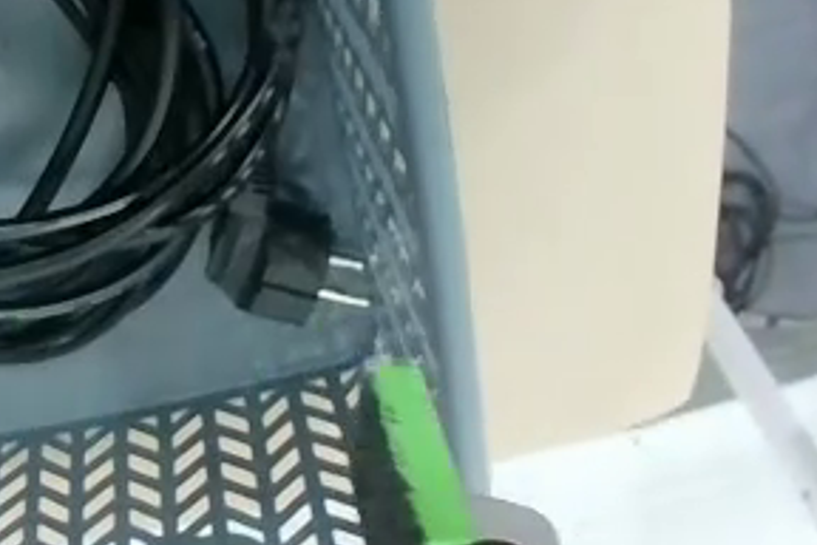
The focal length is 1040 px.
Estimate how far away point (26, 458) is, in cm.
36.1
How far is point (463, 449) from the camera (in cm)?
22.5
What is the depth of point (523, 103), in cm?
33.1
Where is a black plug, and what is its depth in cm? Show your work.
Location: (273, 262)
Endpoints: (273, 320), (311, 207)
Apparent size = √((311 - 273)² + (320 - 207)²) = 119 px
Real size ≈ 3.7 cm
Depth = focal length × real size / apparent size = 1040 × 3.7 / 119 = 32.3 cm
